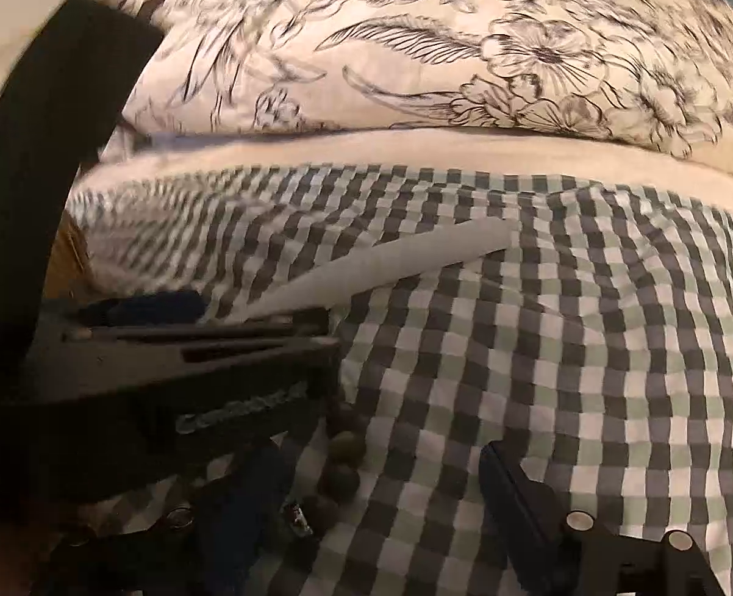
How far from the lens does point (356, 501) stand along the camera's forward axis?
106 mm

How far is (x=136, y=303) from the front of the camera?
13.1 centimetres

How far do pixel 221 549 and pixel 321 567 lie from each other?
0.151 feet

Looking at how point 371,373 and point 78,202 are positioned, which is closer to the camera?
point 371,373

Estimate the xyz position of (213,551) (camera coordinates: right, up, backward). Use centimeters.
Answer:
(-3.1, -4.9, -5.8)

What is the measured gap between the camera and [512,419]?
116mm

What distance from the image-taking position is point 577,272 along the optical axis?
6.15 inches

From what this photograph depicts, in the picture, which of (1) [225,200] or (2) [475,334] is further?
(1) [225,200]

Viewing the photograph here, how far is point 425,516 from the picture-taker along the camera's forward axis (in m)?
0.099

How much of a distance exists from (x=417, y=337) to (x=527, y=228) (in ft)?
0.298

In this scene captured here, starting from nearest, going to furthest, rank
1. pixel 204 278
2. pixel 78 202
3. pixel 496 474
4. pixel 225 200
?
pixel 496 474
pixel 204 278
pixel 225 200
pixel 78 202

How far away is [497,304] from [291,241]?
113 mm

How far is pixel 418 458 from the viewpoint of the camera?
4.46 inches

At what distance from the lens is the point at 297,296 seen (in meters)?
0.162

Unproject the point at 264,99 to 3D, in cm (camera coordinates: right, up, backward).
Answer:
(-9.4, 18.7, -30.7)

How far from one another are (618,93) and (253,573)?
37.2cm

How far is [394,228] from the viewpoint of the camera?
0.650 feet

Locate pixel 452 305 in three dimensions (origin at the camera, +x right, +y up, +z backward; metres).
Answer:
(0.035, -0.003, -0.153)

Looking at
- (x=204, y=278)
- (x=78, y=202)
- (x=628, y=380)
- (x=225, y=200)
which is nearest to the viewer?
(x=628, y=380)

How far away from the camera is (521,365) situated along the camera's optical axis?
5.11 inches

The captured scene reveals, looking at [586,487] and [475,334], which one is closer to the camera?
[586,487]

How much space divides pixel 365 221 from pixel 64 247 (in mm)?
161
